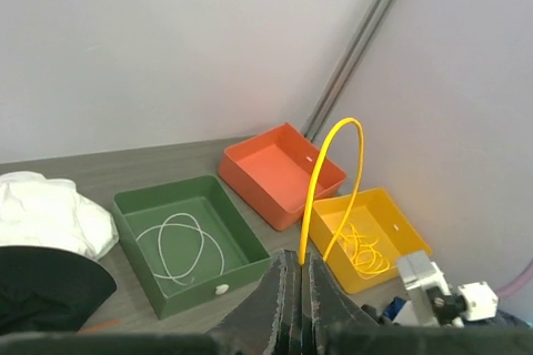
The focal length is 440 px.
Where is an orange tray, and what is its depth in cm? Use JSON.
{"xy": [268, 168], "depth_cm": 92.7}
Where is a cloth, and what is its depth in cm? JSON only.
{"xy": [28, 209], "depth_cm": 57.2}
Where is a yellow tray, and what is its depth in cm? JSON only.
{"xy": [376, 216], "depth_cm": 95.6}
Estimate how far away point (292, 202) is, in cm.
89.0
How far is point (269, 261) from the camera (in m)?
0.696
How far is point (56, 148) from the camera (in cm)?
70.9
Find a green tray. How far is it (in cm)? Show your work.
Location: (199, 198)
Opposite edges: (129, 261), (239, 214)
Span in the image = √((239 − 129)² + (261 − 214)²) = 120 px
Physical span ≈ 19.4 cm
Distance = focal length × physical span ÷ span in the image = 440 × 19.4 ÷ 120 = 71.1 cm
